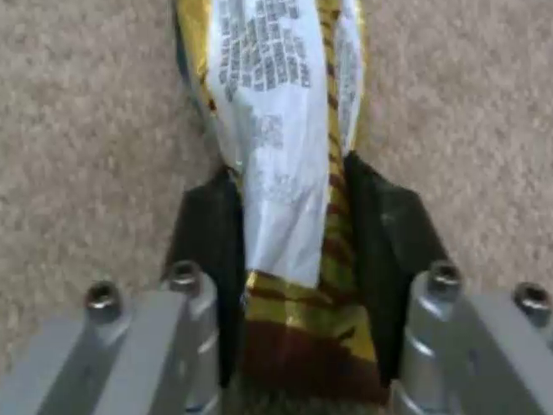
I want to know how far pixel column 118, row 72 is from the camera. Give it in centimeters. A rough figure will do.
I'd estimate 13 centimetres.
Less than 5 centimetres between the lens and pixel column 315, row 310? True or false?
false
Compare the depth of pixel column 425, row 58 and pixel column 498, row 305; which is closer to the camera?
Pixel column 498, row 305 is closer to the camera.
camera to pixel column 470, row 380 distance pls
Give it in centimeters. A rough figure will do.
Roughly 7 centimetres from the viewpoint.
does pixel column 190, row 350 sit further than 4 centimetres away from the lens
True or false?
true
